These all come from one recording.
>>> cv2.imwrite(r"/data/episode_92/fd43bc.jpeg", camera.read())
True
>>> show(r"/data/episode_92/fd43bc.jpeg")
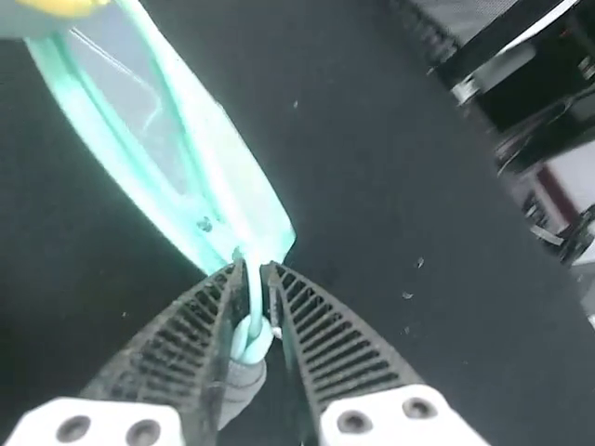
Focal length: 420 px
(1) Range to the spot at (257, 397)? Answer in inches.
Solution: Somewhere near 11.2 in.
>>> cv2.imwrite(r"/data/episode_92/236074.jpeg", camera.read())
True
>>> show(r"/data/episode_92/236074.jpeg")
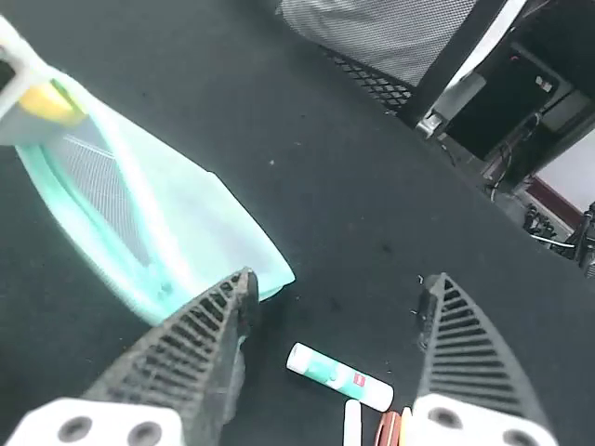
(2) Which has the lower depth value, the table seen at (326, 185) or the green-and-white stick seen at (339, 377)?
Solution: That would be the green-and-white stick.
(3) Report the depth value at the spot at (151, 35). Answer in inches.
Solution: 17.4 in, roughly.
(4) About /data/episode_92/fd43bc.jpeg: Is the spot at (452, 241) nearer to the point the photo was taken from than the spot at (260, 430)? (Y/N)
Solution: N
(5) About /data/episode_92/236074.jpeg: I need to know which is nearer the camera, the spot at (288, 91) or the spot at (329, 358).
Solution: The spot at (329, 358) is in front.
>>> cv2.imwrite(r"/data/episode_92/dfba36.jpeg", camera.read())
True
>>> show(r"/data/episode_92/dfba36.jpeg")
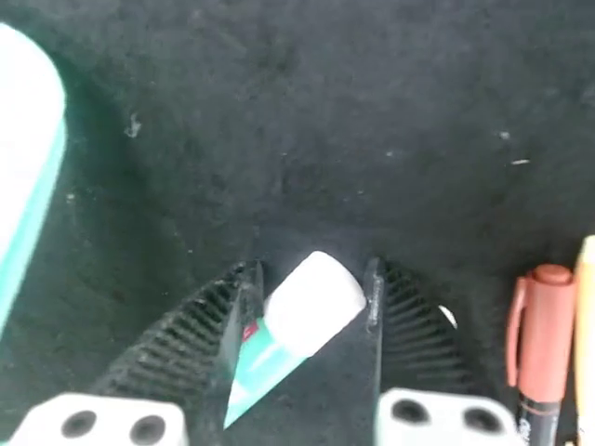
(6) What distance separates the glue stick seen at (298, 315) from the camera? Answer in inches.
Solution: The glue stick seen at (298, 315) sits about 5.0 in away.
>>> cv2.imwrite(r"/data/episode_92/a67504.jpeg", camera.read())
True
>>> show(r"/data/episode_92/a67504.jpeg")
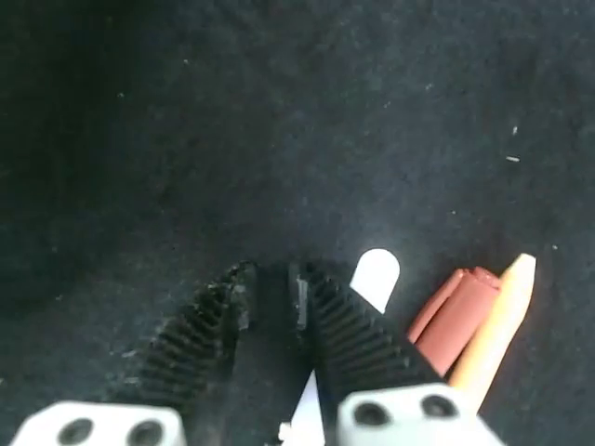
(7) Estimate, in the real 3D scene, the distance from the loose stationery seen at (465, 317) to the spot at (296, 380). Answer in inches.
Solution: Estimated: 2.3 in.
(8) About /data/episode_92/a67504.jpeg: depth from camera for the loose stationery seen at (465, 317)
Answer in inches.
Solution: The depth is 5.0 in.
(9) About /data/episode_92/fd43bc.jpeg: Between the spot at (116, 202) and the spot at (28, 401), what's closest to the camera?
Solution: the spot at (28, 401)
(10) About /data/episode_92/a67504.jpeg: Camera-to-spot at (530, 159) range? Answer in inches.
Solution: 4.9 in, roughly.
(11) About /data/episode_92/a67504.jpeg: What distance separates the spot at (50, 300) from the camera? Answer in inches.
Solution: Estimated at 5.0 in.
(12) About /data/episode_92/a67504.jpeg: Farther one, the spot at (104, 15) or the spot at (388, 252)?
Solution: The more distant is the spot at (388, 252).
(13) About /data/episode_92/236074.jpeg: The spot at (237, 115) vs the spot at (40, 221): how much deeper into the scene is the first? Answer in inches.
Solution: Just about 4.3 in.
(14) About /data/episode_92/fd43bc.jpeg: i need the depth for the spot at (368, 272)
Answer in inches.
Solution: About 13.7 in from the camera.
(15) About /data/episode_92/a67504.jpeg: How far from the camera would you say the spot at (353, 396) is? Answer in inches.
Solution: 3.2 in from the camera.
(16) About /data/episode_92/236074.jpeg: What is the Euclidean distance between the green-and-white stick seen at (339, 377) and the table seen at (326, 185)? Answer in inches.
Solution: Straight line: 7.0 in.
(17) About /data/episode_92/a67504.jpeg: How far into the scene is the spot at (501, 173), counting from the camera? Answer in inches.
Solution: That's 4.9 in.
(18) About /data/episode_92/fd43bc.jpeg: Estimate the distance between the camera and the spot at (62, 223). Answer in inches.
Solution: It's 10.6 in away.
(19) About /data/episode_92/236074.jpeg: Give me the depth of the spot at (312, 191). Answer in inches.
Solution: Its depth is about 15.7 in.
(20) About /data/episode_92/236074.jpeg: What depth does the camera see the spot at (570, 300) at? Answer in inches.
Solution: Approximately 16.7 in.
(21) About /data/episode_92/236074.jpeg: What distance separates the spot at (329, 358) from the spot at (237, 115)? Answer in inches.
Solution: Close to 9.8 in.
